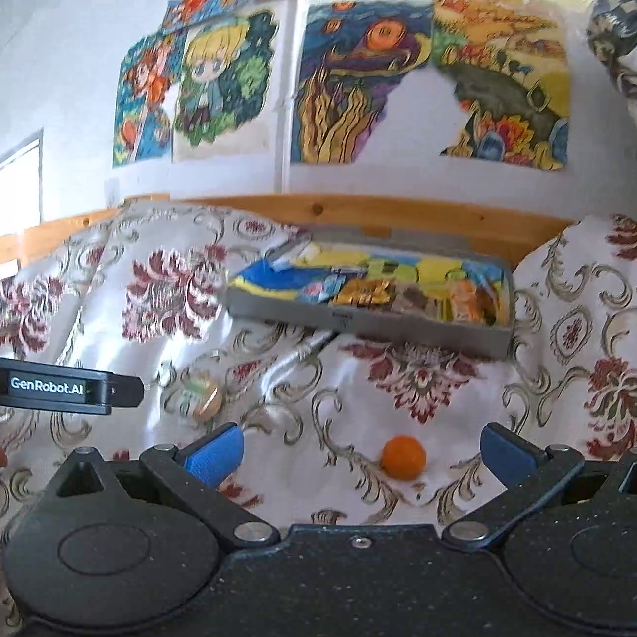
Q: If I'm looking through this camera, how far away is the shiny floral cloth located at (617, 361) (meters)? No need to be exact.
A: About 0.27 meters
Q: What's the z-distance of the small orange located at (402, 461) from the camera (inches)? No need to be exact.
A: About 11 inches
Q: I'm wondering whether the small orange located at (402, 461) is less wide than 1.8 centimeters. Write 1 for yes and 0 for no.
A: 0
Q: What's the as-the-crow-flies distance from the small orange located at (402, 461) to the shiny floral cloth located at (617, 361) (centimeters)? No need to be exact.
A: About 21 centimeters
